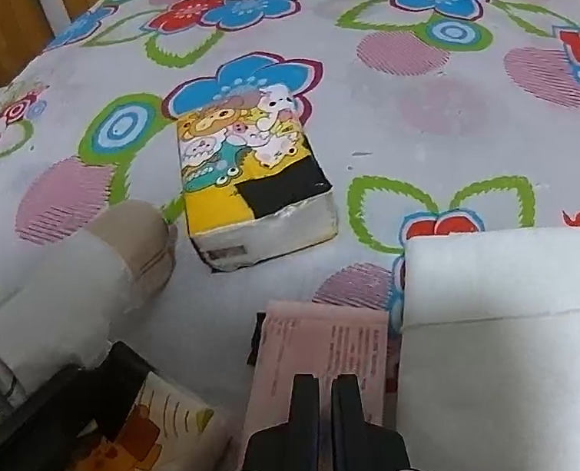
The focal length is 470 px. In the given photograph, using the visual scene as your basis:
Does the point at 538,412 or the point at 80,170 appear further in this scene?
the point at 80,170

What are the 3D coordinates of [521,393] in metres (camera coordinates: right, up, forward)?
(0.059, -0.040, 0.107)

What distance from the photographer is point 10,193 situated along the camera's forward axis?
22.8 centimetres

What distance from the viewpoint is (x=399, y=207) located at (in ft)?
0.59

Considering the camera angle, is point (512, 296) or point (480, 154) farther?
point (480, 154)

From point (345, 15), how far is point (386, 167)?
6.18 inches

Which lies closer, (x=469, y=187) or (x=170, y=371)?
(x=170, y=371)

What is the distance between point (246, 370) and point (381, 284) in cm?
5.4

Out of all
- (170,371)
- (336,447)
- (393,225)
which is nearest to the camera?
(336,447)

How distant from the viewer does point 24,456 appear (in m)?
0.09

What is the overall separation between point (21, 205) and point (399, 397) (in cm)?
20.5

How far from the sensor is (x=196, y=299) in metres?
0.17

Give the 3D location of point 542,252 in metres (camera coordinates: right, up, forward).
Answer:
(0.076, -0.004, 0.129)

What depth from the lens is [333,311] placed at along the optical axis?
0.487 feet

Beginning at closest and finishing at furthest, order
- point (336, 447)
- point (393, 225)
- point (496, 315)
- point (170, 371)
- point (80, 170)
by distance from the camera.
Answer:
point (336, 447) < point (496, 315) < point (170, 371) < point (393, 225) < point (80, 170)

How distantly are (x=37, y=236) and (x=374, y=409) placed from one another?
17.0 cm

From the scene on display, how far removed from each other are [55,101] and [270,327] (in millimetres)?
234

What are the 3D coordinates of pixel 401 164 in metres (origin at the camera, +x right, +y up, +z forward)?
(0.047, 0.031, 0.196)

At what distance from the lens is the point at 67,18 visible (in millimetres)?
695

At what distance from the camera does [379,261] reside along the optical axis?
0.17m

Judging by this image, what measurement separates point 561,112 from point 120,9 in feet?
1.18

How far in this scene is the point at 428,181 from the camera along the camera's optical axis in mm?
188

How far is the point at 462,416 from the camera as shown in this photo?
10.9 cm
